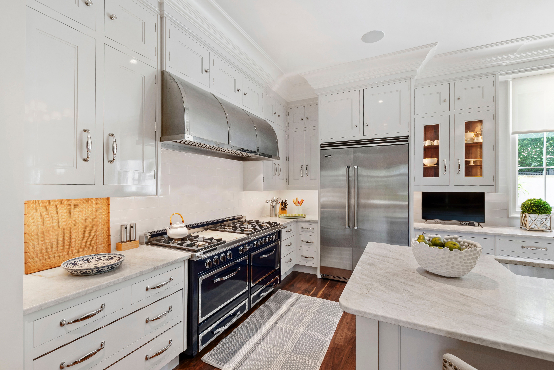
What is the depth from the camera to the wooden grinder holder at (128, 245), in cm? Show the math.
Edges: (116, 247), (139, 243)
Actual size across the view: about 19.6 cm
Size in the image = sqrt((139 - 116)^2 + (247 - 243)^2) = 23 px
Focal length: about 230 px
Depth = focal length * actual size / size in the image = 230 * 19.6 / 23 = 196.0 cm
